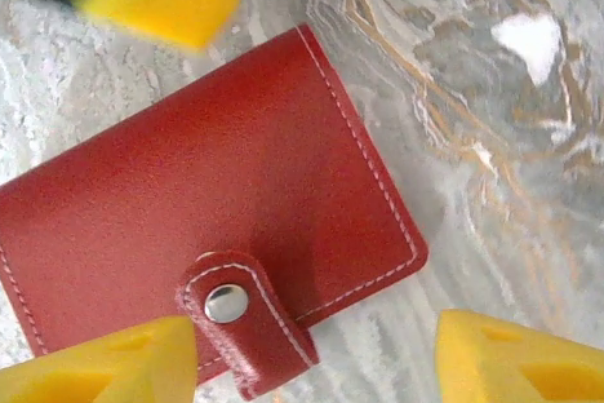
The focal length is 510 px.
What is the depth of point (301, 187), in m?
0.131
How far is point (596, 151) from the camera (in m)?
0.143
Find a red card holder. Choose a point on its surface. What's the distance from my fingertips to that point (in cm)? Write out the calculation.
Where the fingertips would meet: pixel (315, 337), depth: about 9.3 cm
Red card holder: pixel (192, 225), depth: about 13.1 cm
Ahead = object depth - fingertip depth = 13.1 - 9.3 = 3.8 cm
Right of the fingertips: about -3.2 cm
Down from the fingertips: about -1.5 cm
Total distance = sqrt(ahead^2 + right^2 + down^2) = sqrt(3.8^2 + (-3.2)^2 + (-1.5)^2) = 5.2 cm
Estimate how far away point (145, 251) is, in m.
0.132
